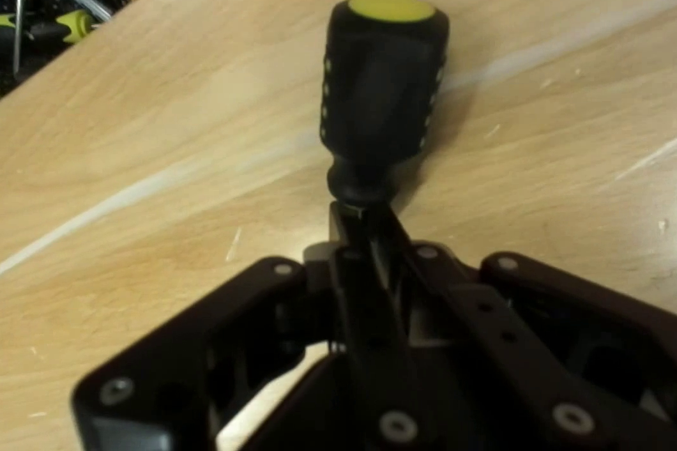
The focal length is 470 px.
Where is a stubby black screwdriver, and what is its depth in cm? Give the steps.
Position in the image: (387, 87)
Opposite edges: (323, 80), (436, 94)
Apparent span = √((436 − 323)² + (94 − 80)²) = 114 px
Actual span ≈ 3.2 cm
Distance = focal length × actual span / apparent span = 470 × 3.2 / 114 = 13.2 cm
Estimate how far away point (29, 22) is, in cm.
27.8
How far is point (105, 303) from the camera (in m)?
0.24
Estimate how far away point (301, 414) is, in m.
0.08
